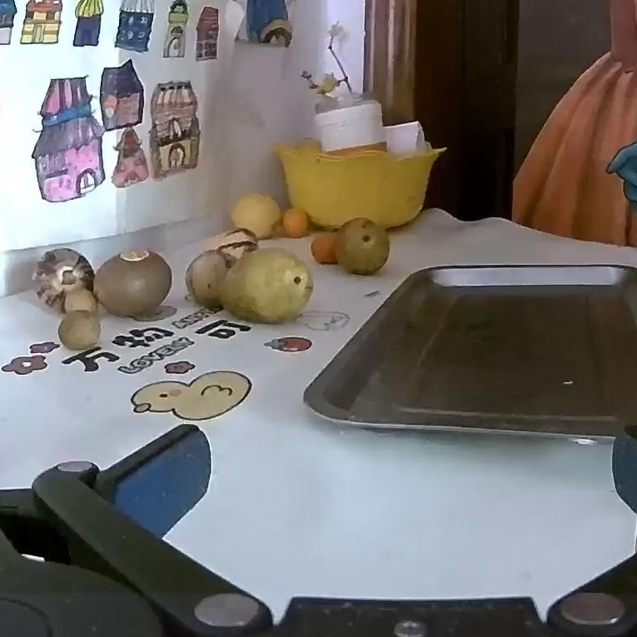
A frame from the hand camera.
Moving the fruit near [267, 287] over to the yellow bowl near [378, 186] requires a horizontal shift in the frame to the right.
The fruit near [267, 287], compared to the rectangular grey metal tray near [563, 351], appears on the left side in the image.
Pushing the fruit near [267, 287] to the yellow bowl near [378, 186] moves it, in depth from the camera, farther
